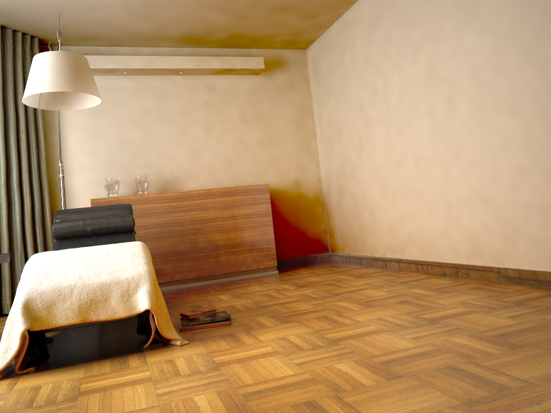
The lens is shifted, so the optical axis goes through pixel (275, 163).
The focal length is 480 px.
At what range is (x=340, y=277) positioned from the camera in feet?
13.2

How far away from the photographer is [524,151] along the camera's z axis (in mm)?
2782

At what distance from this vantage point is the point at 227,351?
6.91 ft

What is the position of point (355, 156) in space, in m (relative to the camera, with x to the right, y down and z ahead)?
(0.79, -0.07, 4.68)

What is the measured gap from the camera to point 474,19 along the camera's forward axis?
3.08m

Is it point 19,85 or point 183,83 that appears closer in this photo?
point 19,85

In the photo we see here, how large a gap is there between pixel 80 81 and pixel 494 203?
8.74 feet

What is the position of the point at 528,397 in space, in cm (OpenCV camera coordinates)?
(70, 65, 131)

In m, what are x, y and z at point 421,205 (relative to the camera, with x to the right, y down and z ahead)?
(1.15, 0.33, 3.73)

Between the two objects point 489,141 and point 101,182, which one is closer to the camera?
point 489,141

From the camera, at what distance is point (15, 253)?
3.99 metres

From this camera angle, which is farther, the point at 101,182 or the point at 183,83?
the point at 183,83

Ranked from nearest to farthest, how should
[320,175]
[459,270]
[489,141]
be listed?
1. [489,141]
2. [459,270]
3. [320,175]

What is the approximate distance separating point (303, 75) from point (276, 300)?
10.00 ft

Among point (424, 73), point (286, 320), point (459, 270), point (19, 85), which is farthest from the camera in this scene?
point (19, 85)

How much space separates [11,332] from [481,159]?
9.23 ft

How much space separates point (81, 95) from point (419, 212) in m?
2.64

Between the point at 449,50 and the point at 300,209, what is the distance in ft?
8.38

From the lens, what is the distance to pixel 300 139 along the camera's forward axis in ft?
17.8

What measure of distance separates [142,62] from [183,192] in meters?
1.39

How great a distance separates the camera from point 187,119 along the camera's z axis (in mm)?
5044

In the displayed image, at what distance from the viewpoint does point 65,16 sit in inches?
162

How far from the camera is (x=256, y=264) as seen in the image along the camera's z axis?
4.62 meters
